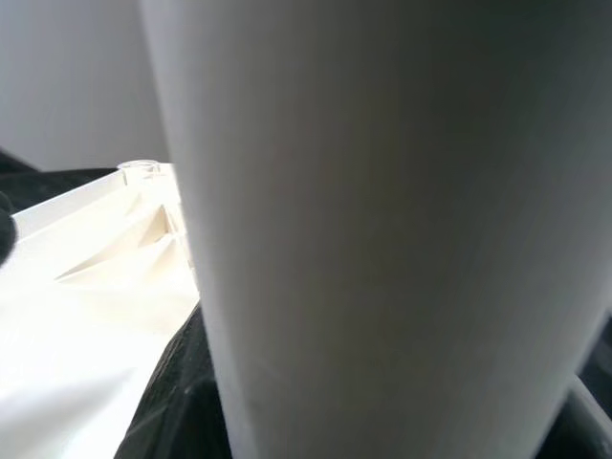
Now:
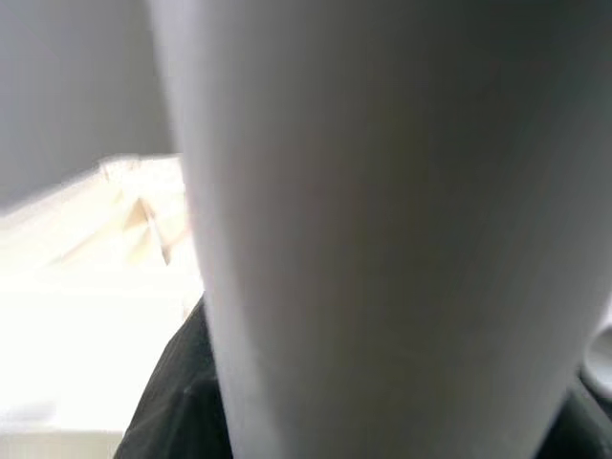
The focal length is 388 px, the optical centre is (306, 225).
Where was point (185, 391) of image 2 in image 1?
on the gripper
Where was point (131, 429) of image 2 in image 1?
on the gripper
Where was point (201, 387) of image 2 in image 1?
on the gripper
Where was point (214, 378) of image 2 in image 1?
on the gripper
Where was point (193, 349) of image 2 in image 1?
on the gripper
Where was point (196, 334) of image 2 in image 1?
on the gripper
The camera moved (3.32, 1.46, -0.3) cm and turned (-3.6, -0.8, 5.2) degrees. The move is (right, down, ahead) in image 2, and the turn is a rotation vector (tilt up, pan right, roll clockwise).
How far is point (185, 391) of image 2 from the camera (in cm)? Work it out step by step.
In image 1: it moves with the camera, so can't triangulate
Depth by eye ≈ 5.4 cm
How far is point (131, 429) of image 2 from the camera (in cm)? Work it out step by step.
In image 1: it moves with the camera, so can't triangulate
Depth by eye ≈ 5.8 cm
